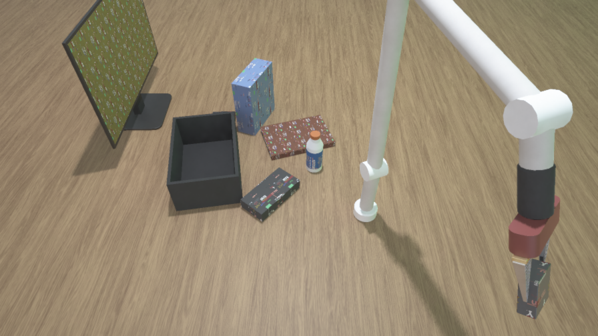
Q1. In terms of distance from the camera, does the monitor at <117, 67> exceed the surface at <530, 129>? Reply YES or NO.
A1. YES

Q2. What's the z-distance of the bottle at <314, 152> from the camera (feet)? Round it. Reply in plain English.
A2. The depth is 4 feet.

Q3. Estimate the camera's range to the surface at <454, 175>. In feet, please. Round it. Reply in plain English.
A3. I'd say 4 feet.

